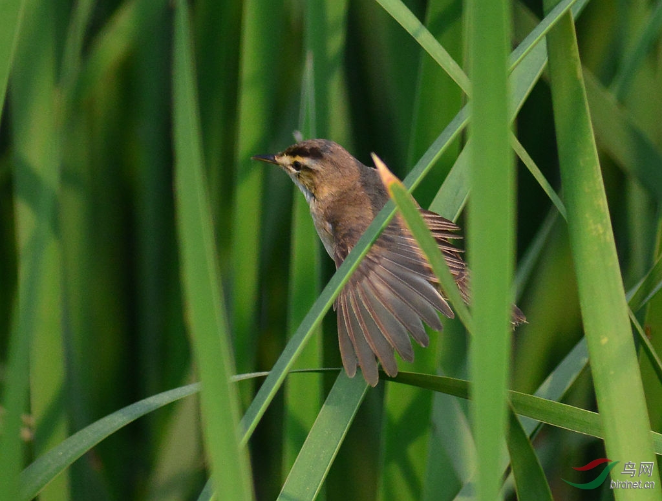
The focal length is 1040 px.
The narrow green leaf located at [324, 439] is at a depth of 32.0 centimeters.
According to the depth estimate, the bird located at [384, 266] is 42.5 centimeters from the camera.
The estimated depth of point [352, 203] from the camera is 48.8 centimeters.
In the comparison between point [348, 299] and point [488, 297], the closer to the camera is point [488, 297].
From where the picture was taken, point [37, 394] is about 39.8 centimeters away.
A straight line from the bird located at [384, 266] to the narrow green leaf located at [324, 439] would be 11.9 centimeters long.
